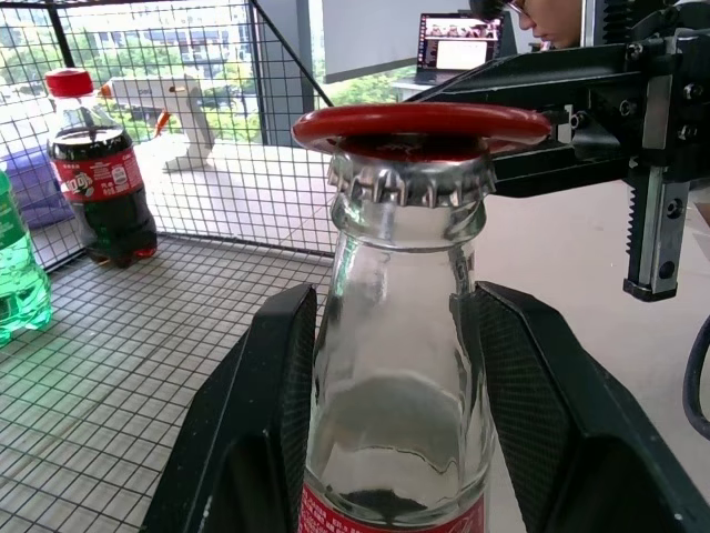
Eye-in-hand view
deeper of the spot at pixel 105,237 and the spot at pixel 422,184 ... spot at pixel 105,237
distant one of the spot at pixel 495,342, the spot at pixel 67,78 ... spot at pixel 67,78
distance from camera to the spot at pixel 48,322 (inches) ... 12
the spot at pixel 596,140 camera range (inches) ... 5
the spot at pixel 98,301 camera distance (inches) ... 13
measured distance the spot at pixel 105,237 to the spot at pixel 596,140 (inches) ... 14
